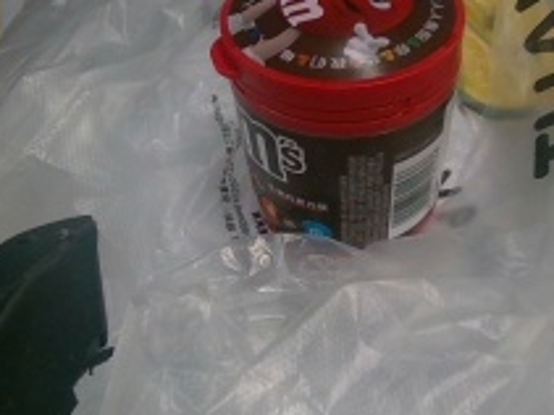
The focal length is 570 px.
I'm trying to figure out if the point at (345, 80) or the point at (552, 132) is closer to the camera. Which?
=> the point at (345, 80)
What distance separates the point at (11, 348) from the camera? No need to be exact. Don't use digits.
=> seven centimetres
Could you estimate how far the point at (324, 345) is from the camera? No need to be exact. Don't use digits.
=> thirteen centimetres
